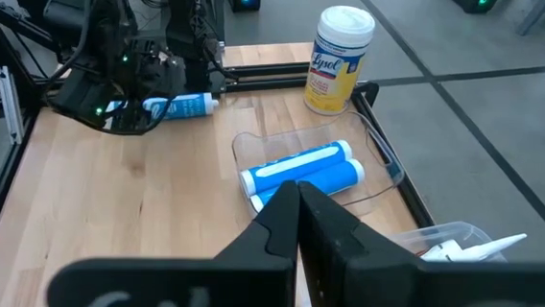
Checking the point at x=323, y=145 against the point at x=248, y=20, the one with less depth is the point at x=323, y=145.
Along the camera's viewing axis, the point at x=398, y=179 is 610 mm out.
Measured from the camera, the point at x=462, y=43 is 2619 mm away.
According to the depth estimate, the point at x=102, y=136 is 634 mm from the camera.
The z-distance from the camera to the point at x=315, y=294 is 83 mm.
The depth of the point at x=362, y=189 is 606 mm.
